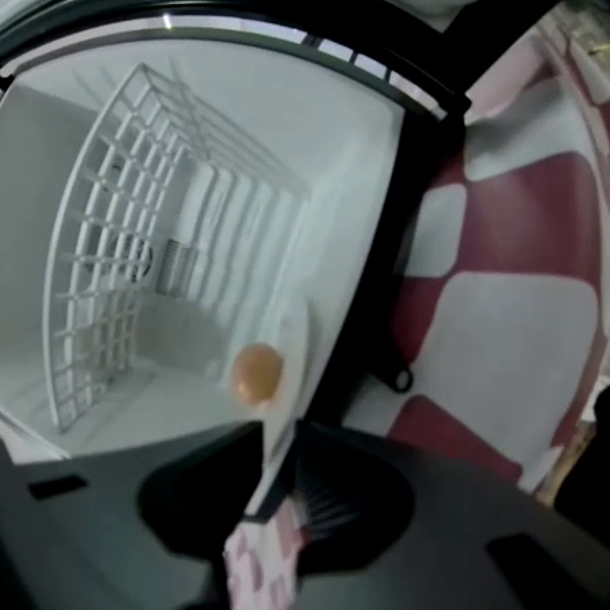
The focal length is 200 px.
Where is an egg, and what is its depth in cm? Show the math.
Position in the image: (258, 371)
Opposite edges: (257, 343), (257, 406)
Apparent span = 406 - 343 = 63 px
Real span ~ 5.0 cm
Distance = focal length * real span / apparent span = 200 * 5.0 / 63 = 15.9 cm
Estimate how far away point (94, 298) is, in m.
0.167
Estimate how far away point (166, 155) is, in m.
0.191
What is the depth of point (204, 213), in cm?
28.1
